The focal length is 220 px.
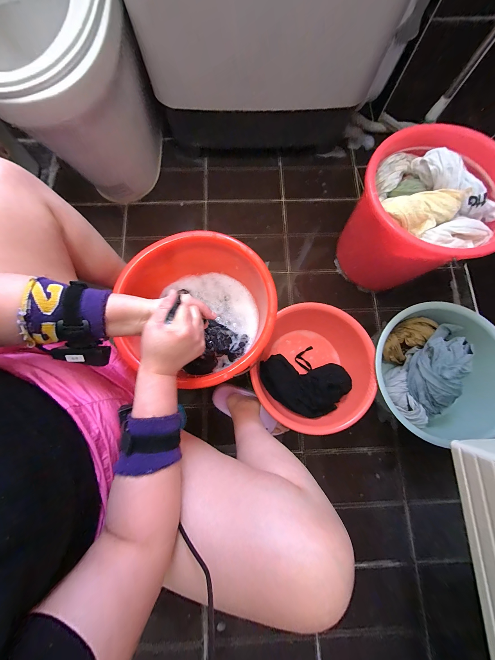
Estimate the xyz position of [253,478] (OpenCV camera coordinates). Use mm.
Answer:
(9, 225, 337)

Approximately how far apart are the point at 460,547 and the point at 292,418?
647 mm

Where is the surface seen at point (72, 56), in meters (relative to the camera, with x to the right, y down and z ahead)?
(-0.358, -0.560, 0.456)

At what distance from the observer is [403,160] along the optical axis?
57.6 centimetres

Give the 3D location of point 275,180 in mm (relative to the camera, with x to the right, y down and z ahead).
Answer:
(115, -609, 908)

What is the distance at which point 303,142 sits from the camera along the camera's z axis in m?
0.879

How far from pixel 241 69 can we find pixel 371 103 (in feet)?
1.711

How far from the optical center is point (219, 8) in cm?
59.2

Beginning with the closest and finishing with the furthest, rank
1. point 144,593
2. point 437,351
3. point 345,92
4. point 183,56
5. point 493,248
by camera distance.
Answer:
point 144,593
point 493,248
point 437,351
point 183,56
point 345,92

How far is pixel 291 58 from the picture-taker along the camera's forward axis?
0.678 meters

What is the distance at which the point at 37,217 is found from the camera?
38.8 centimetres

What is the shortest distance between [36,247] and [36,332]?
20.1cm

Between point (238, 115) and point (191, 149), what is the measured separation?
22.2cm

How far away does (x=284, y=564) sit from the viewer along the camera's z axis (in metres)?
0.258

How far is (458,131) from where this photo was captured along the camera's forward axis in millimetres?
522

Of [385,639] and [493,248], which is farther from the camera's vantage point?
[385,639]

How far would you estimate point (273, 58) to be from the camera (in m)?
0.668

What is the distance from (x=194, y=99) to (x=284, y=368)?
3.033 ft

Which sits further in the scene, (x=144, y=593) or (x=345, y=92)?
(x=345, y=92)

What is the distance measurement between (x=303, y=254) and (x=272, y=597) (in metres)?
0.854

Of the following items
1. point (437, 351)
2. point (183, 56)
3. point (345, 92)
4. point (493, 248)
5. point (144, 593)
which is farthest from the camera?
point (345, 92)

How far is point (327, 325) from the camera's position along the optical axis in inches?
27.14

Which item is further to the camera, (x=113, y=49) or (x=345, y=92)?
(x=345, y=92)
